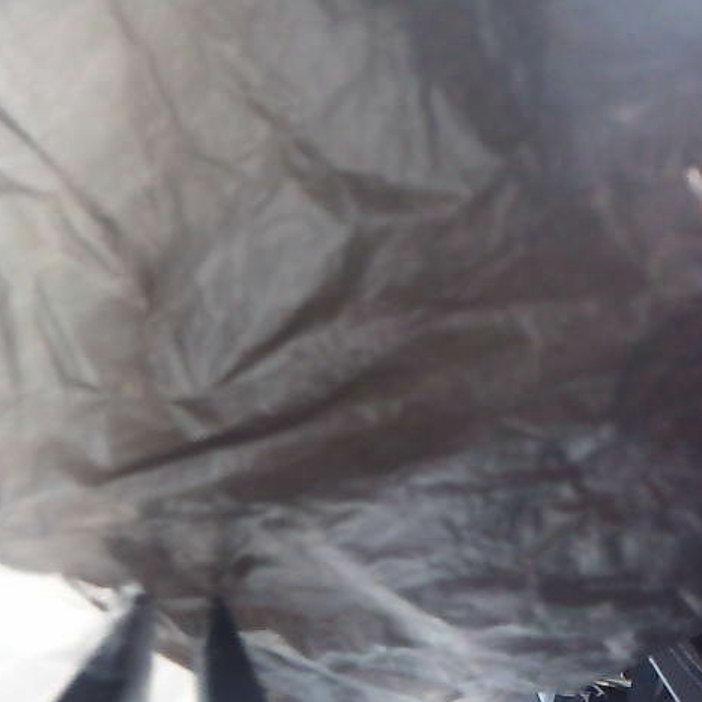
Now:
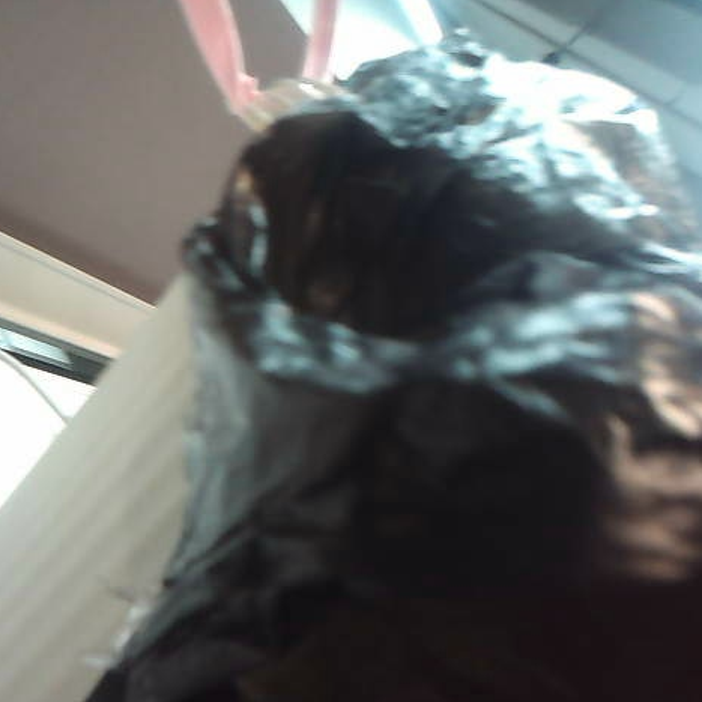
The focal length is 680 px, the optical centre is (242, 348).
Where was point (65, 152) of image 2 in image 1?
out of view
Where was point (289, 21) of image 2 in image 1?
out of view
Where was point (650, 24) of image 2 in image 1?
out of view
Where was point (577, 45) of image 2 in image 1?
out of view
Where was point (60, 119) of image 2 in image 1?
out of view
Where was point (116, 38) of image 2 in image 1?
out of view
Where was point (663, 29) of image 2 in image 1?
out of view
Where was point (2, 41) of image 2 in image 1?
out of view
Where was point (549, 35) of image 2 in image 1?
out of view
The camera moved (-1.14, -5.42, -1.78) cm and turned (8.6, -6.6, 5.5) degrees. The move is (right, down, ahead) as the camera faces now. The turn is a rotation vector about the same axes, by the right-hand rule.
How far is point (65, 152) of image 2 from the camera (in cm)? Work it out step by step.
In image 1: out of view, so can't triangulate
Depth ≈ 57.7 cm
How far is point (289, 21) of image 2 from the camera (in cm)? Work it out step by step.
In image 1: out of view, so can't triangulate
Depth ≈ 59.7 cm
